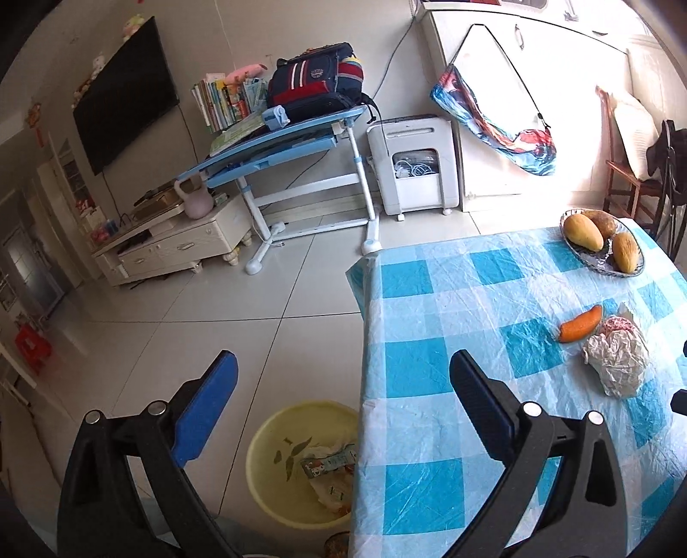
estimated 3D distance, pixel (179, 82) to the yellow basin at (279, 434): 175.1 cm
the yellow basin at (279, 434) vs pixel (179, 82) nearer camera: The yellow basin at (279, 434)
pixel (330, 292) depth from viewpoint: 99.6 cm
